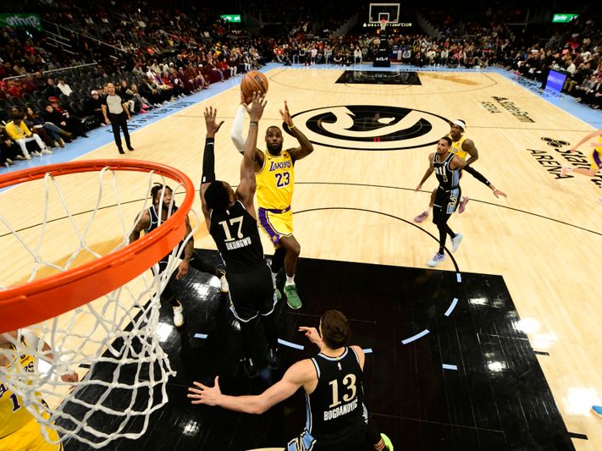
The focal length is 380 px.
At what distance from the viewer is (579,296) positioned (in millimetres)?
4345

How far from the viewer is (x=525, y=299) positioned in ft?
14.1

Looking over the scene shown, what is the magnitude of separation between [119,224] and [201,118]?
687 cm

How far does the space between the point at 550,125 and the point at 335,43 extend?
1783cm

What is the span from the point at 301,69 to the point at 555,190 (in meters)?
17.2

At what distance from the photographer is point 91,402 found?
313cm

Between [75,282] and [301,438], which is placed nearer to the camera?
[75,282]

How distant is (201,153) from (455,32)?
1043 inches

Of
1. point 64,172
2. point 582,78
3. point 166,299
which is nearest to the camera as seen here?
point 64,172

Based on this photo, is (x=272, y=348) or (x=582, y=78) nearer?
(x=272, y=348)

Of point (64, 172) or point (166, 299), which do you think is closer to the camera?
point (64, 172)

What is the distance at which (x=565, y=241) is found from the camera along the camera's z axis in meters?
5.37

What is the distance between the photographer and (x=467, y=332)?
3.83 metres

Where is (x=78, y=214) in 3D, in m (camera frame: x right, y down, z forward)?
(-3.64, -0.18, 6.20)

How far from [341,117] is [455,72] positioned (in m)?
11.9

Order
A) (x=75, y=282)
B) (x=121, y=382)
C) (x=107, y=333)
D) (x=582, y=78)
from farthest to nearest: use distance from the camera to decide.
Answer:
1. (x=582, y=78)
2. (x=121, y=382)
3. (x=107, y=333)
4. (x=75, y=282)

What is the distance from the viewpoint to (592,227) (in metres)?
5.73

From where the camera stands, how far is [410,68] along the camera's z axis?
70.2 ft

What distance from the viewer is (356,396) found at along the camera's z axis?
6.97ft

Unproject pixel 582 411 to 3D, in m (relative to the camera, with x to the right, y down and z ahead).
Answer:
(2.28, 1.51, 3.11)

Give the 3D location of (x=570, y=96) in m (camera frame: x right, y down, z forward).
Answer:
(9.99, -4.77, 14.22)

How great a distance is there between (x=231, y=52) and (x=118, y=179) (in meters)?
15.9

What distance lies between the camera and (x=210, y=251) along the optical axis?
522cm
